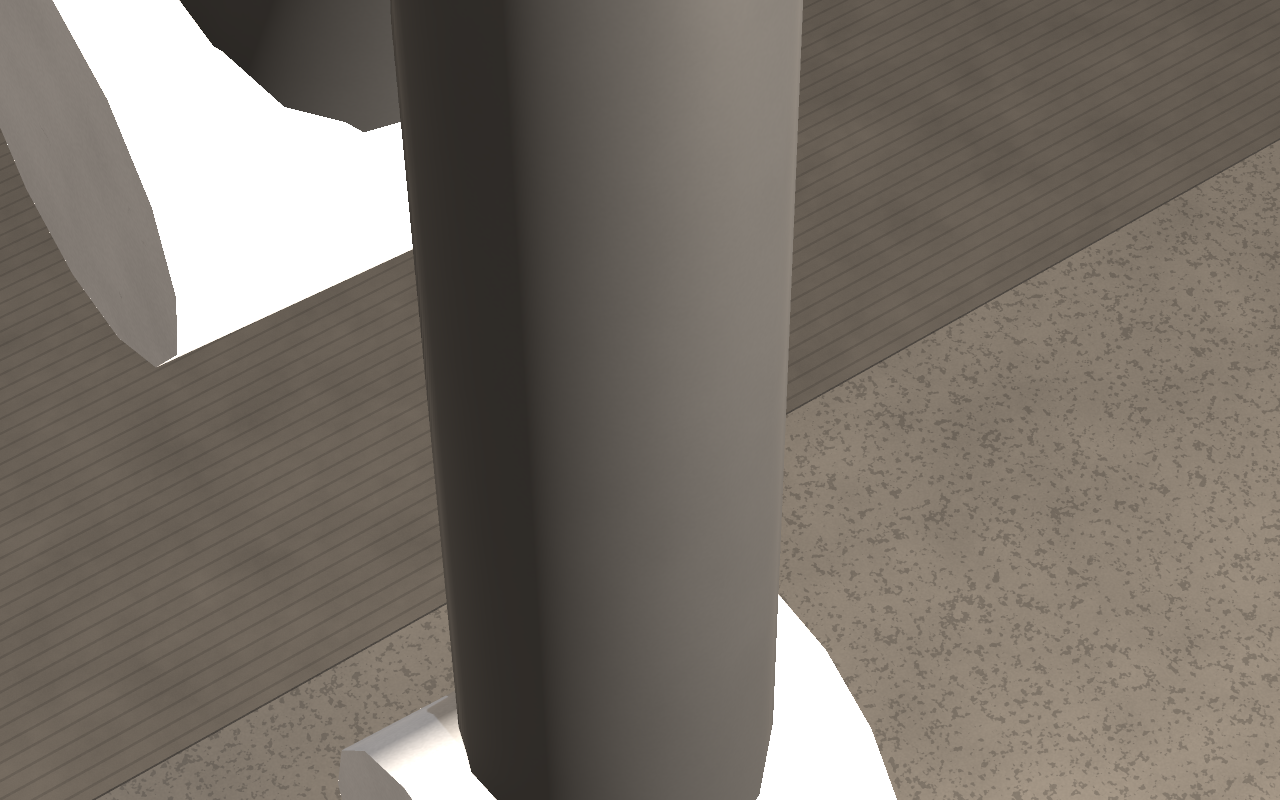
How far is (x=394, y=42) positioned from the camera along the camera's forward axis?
468 mm

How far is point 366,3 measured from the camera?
18.19 inches

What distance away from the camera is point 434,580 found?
6.469 feet

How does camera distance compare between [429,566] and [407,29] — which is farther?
[429,566]

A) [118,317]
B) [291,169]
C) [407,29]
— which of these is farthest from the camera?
[118,317]

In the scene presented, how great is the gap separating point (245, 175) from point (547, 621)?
103mm

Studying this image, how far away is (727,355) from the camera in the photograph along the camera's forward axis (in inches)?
19.26

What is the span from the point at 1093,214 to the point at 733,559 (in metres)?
1.701

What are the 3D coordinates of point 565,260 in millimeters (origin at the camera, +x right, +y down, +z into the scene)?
(-12, -22, 462)

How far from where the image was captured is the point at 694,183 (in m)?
0.455

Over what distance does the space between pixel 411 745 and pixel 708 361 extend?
0.509ft

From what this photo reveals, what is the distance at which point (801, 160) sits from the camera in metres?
2.232

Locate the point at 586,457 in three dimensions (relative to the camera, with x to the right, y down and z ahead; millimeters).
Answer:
(-9, 10, 498)

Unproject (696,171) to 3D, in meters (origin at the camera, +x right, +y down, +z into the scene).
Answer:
(0.009, -0.035, 0.454)

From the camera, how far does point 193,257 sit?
49.1 cm

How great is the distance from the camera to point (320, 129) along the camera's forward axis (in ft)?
1.615

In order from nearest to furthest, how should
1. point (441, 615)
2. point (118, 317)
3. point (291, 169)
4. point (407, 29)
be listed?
point (407, 29), point (291, 169), point (118, 317), point (441, 615)

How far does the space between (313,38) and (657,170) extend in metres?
0.063

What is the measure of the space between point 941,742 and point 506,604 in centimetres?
36.0

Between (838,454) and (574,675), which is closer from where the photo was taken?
(574,675)

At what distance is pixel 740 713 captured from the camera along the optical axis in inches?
22.59

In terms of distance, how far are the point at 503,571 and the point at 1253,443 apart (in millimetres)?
473
